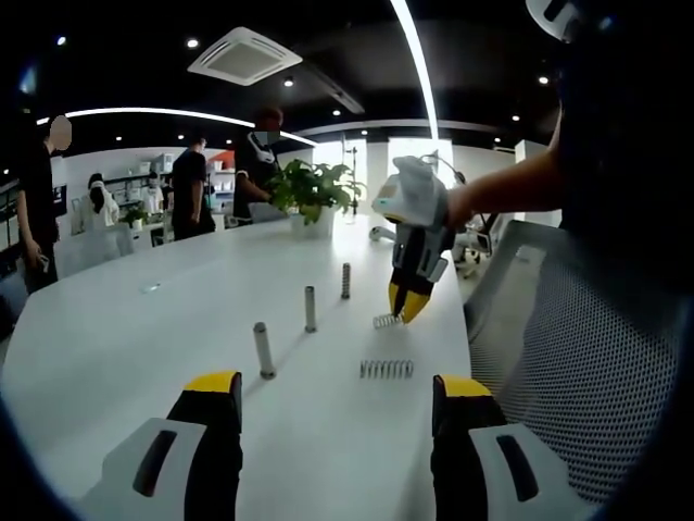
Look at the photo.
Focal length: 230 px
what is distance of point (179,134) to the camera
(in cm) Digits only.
334.0
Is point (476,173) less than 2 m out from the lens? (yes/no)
no
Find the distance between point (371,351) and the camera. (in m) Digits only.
0.241
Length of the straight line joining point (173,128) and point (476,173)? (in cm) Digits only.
645.9
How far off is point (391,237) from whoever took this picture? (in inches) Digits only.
34.1
